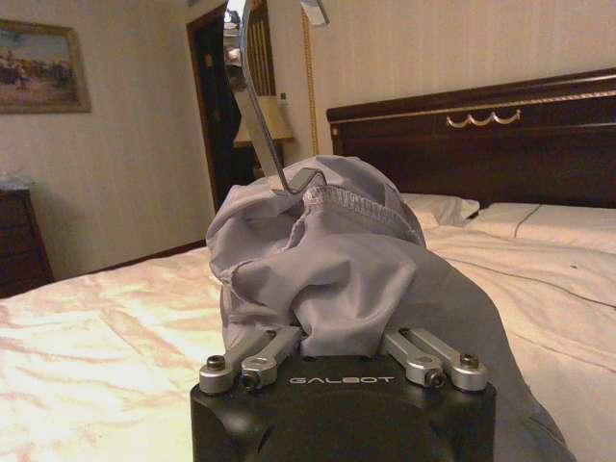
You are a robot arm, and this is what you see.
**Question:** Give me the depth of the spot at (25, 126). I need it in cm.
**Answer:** 281.9

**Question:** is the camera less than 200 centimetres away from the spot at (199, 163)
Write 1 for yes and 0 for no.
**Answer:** 0

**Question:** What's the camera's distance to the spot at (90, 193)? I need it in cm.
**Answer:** 319.2

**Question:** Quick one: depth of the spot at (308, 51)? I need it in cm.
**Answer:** 253.8

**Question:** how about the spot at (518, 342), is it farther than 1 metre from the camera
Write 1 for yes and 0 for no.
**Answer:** 0

